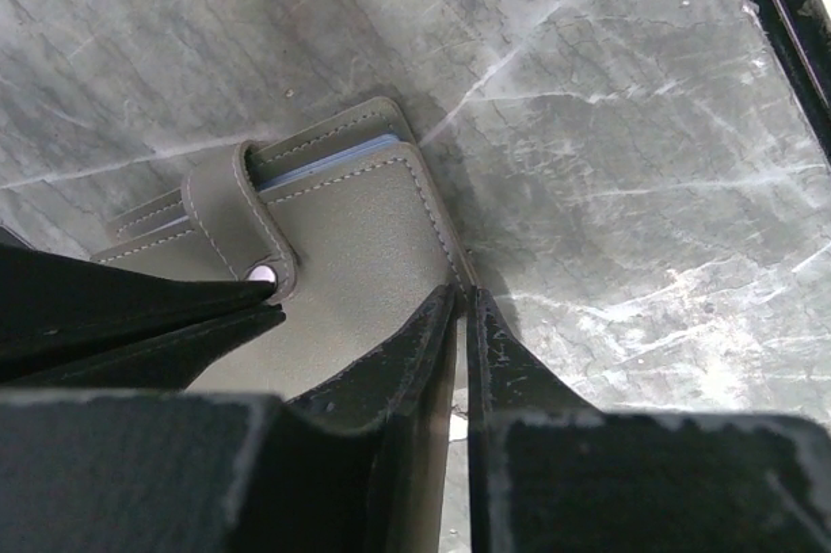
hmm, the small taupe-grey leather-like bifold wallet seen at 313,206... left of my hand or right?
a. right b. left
b
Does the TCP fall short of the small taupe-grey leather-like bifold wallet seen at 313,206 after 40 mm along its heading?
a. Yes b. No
b
